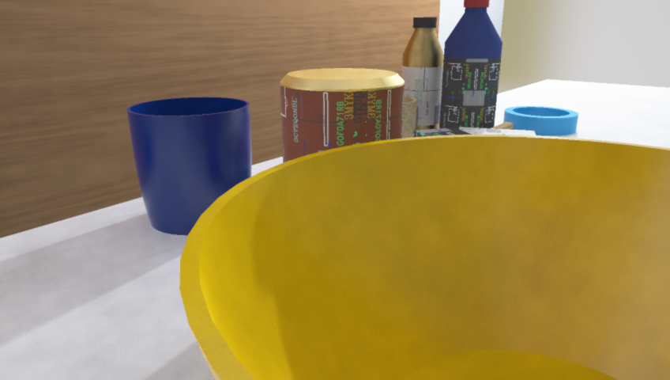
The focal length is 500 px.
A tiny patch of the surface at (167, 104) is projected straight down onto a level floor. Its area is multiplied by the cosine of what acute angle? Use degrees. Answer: 90°
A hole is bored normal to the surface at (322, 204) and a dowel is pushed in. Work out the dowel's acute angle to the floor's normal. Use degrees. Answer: 67°
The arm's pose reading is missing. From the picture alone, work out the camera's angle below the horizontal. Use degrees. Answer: 19°
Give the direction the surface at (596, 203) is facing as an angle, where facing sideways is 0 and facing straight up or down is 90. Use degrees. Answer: 27°
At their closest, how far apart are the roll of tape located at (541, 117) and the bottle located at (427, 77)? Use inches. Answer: 3.9 inches
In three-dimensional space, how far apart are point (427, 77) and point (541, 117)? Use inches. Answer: 6.4 inches
